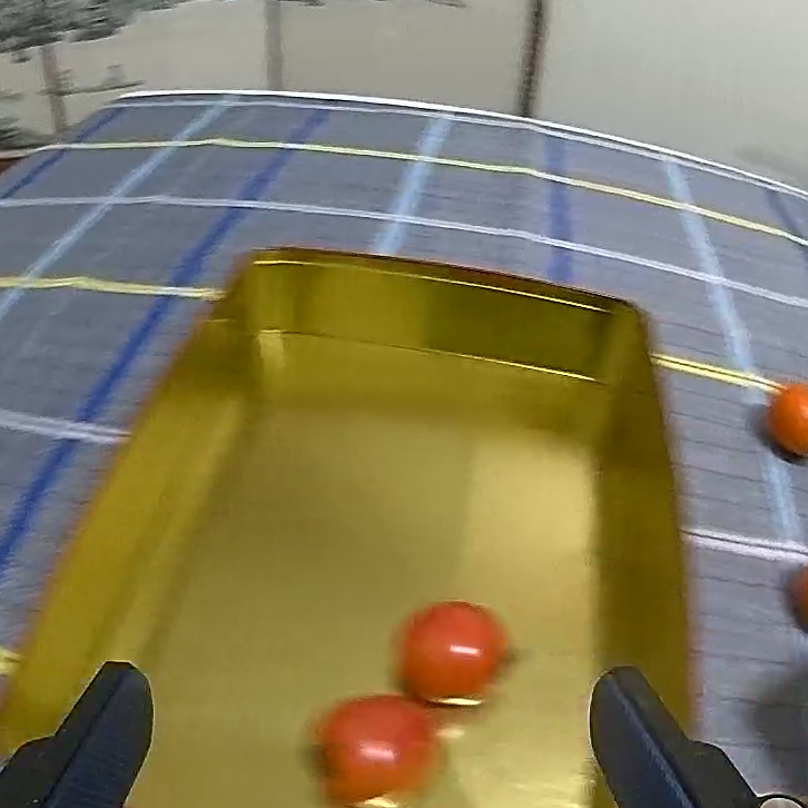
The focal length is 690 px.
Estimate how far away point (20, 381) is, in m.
0.30
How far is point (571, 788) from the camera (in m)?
0.19
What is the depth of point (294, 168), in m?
0.46
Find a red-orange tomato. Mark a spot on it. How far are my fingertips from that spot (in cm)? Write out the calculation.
Where the fingertips would meet: pixel (365, 666), depth ≈ 13.1 cm
Red-orange tomato: pixel (454, 646), depth ≈ 19.1 cm
Ahead = object depth − fingertip depth = 19.1 − 13.1 = 6.0 cm
Right of the fingertips ≈ 2.5 cm
Down from the fingertips ≈ 1.0 cm
Total distance = √(ahead² + right² + down²) = √(6.0² + 2.5² + 1.0²) = 6.6 cm
